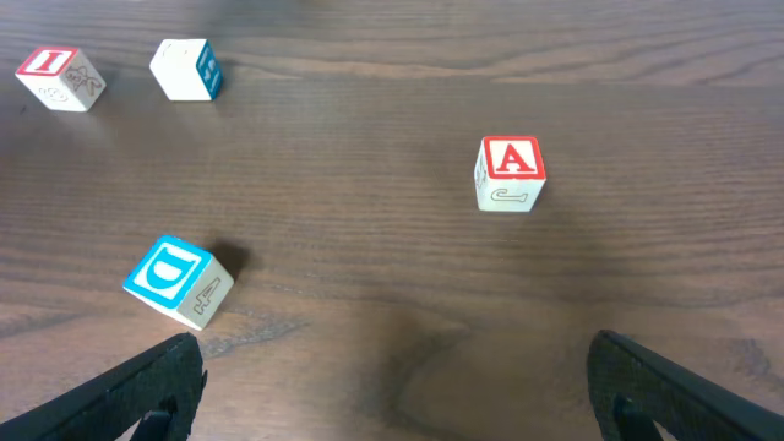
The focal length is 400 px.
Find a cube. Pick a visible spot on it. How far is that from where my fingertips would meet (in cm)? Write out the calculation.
Where the fingertips would meet: at (387, 364), depth ≈ 9.5 cm
Cube: at (510, 177), depth ≈ 20.2 cm
Ahead = object depth - fingertip depth = 20.2 - 9.5 = 10.7 cm
Right of the fingertips ≈ 6.2 cm
Down from the fingertips ≈ -5.6 cm
Straight-line distance = sqrt(ahead^2 + right^2 + down^2) = sqrt(10.7^2 + 6.2^2 + (-5.6)^2) = 13.6 cm
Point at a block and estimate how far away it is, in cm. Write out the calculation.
Pixel: (180, 282)
Edges: (145, 257), (218, 304)
Size in pixels = sqrt((218 - 145)^2 + (304 - 257)^2) = 87 px
Physical size ≈ 3.9 cm
Distance = focal length * physical size / size in pixels = 400 * 3.9 / 87 = 17.9 cm
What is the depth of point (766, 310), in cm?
19.3
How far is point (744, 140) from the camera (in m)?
0.25
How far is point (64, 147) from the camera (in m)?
0.26
